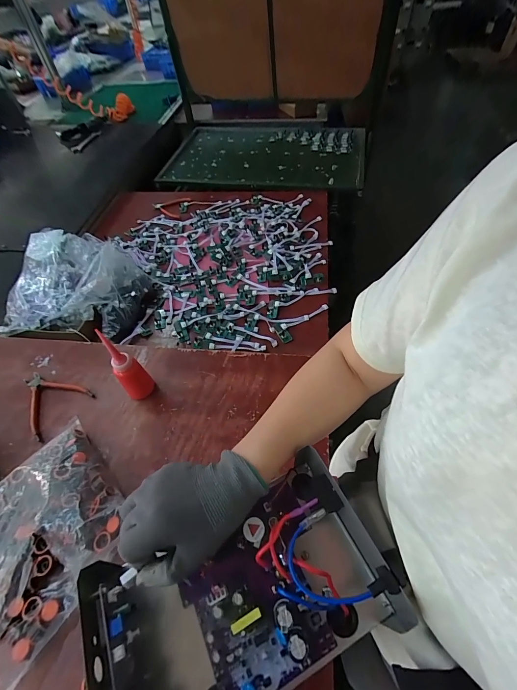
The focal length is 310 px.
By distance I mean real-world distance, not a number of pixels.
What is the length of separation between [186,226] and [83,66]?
195.2 cm

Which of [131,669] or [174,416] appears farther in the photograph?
[174,416]

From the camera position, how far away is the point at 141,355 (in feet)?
2.039

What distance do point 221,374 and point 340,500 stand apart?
1.119ft

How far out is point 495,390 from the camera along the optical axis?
6.58 inches

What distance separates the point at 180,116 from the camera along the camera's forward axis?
1.561 m

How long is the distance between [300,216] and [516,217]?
3.021ft

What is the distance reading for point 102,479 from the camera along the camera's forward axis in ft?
1.529

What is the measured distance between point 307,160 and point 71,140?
1.071m

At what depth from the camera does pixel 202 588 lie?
0.933 feet

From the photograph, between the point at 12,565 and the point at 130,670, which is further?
the point at 12,565

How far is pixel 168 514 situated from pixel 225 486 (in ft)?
0.170

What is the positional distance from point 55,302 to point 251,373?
0.513 m

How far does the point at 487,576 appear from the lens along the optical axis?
0.171 meters

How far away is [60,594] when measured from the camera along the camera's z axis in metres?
0.397

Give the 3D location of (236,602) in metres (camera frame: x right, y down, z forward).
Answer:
(-0.019, 0.221, 0.264)

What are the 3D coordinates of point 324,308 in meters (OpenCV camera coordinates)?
(0.165, -0.091, 0.770)

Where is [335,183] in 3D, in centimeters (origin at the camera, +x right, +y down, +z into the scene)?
(29.5, -61.9, 118.3)

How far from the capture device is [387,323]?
27.3 centimetres

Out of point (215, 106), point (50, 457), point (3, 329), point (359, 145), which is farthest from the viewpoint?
point (215, 106)

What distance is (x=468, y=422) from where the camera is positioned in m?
0.177

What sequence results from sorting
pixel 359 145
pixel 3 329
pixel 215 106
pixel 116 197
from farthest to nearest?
pixel 215 106 > pixel 359 145 > pixel 116 197 > pixel 3 329
